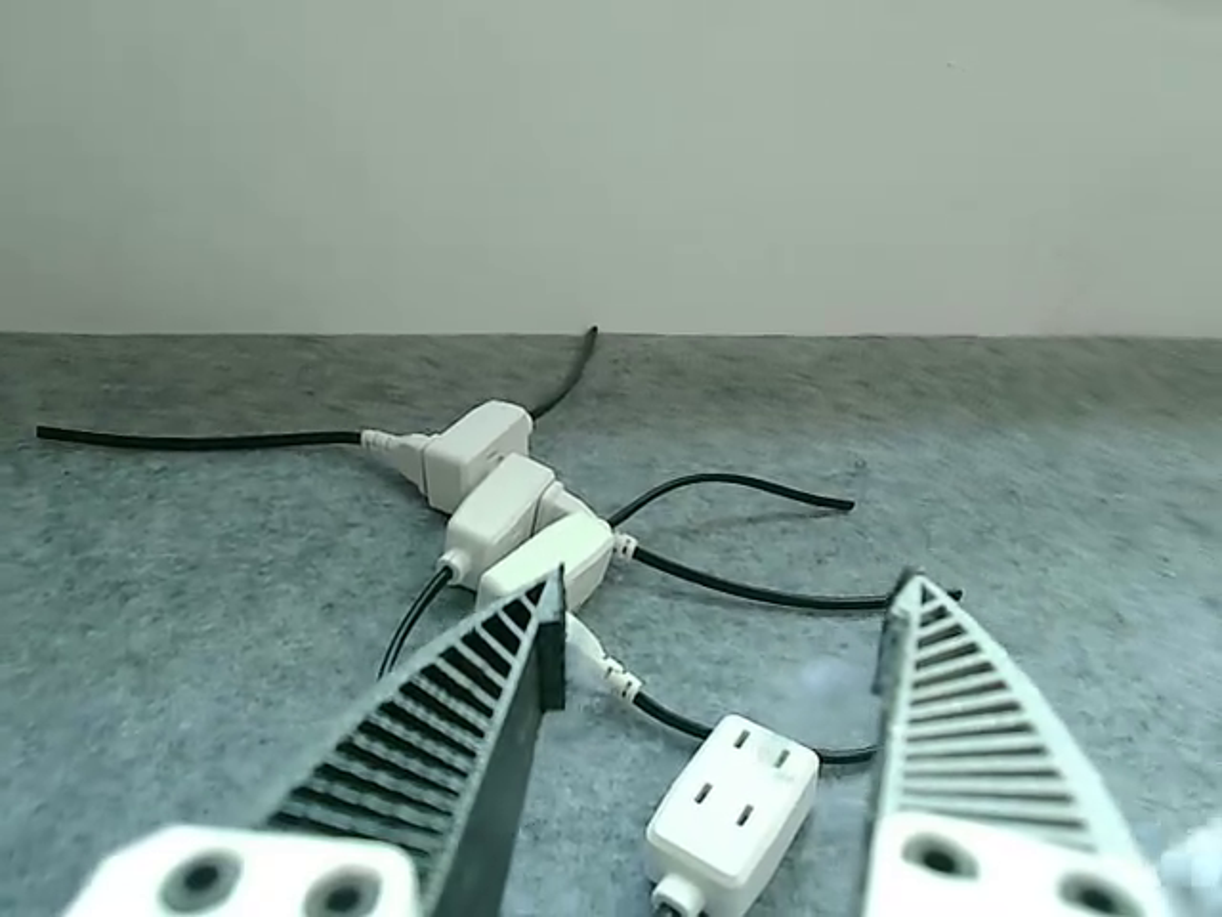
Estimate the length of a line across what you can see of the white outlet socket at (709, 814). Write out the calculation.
Real span ≈ 3.3 cm
Edges: (669, 790), (782, 857)
Span in the image = sqrt((782 - 669)^2 + (857 - 790)^2) = 131 px
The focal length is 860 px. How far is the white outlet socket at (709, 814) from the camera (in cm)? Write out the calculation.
Depth = focal length * real span / span in the image = 860 * 3.3 / 131 = 21.7 cm
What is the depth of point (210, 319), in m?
0.44
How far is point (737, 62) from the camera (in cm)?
42.3
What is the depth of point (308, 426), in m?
0.38
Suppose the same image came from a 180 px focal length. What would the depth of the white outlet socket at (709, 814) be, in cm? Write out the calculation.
Depth = focal length * real span / span in the image = 180 * 3.3 / 131 = 4.5 cm
